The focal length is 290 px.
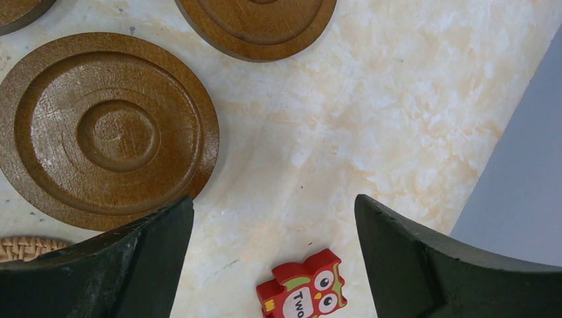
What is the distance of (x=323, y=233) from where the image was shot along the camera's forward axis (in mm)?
240

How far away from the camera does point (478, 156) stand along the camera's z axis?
300 mm

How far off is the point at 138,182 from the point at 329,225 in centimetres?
15.0

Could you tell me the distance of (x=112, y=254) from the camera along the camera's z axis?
7.6cm

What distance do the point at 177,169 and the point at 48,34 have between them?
9.5cm

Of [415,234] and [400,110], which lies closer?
[415,234]

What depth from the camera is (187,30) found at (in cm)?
17.0

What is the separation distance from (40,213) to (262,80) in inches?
6.02

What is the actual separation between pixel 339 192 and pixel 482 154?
0.589ft

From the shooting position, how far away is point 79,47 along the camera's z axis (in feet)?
0.471

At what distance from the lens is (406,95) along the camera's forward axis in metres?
0.245

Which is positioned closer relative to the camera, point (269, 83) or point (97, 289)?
point (97, 289)

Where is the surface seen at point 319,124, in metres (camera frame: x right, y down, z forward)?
(0.029, -0.027, 0.218)

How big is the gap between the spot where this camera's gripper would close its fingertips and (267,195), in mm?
65

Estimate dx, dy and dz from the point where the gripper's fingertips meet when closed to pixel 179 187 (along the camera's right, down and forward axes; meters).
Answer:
(-0.059, -0.004, 0.028)

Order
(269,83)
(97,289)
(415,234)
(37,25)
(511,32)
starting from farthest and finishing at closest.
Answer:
(511,32)
(269,83)
(37,25)
(415,234)
(97,289)

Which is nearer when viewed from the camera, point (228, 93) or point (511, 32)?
point (228, 93)

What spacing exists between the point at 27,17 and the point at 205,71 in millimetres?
87

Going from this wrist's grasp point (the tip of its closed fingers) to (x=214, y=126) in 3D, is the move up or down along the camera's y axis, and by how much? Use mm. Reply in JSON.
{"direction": "up", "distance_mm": 42}

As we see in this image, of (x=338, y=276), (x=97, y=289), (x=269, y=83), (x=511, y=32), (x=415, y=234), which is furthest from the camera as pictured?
(x=511, y=32)

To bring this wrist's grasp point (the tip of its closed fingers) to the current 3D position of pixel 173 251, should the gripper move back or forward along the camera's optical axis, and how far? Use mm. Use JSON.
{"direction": "back", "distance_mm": 30}

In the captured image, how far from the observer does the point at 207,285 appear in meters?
0.209

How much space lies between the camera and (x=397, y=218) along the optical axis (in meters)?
0.109

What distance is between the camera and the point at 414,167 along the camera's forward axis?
0.873ft

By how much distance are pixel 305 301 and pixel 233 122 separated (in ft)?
0.489

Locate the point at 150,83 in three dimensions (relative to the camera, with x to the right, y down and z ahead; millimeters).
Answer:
(-74, -44, 161)

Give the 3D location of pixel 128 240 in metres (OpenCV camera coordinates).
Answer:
(-0.046, 0.024, 0.086)
